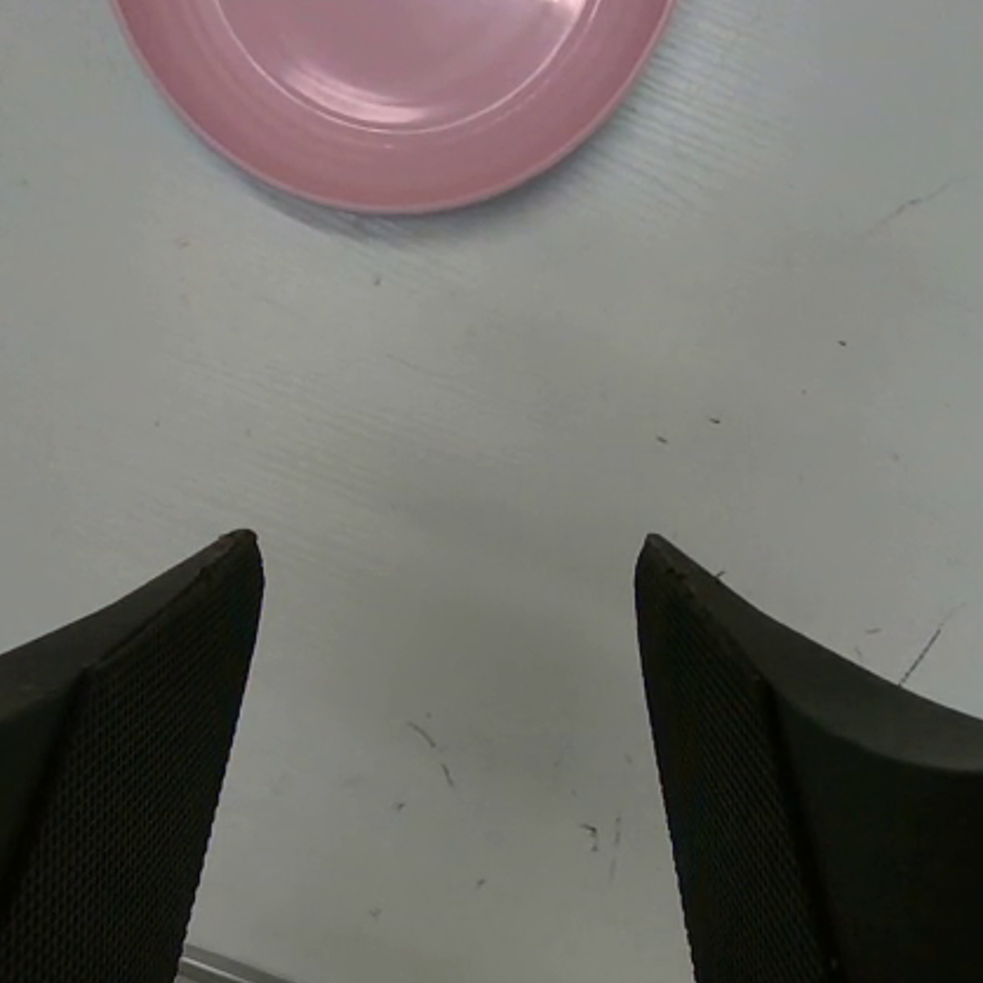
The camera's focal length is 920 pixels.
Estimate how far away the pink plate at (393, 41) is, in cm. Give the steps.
True size ≈ 18.0 cm
Edge pixels: (132, 41), (654, 41)
Size in the image = 654 - 132 = 522 px
Distance from the camera = focal length * true size / size in the image = 920 * 18.0 / 522 = 31.7 cm
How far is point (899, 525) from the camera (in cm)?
36.9
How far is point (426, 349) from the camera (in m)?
0.36
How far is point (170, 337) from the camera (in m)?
0.36
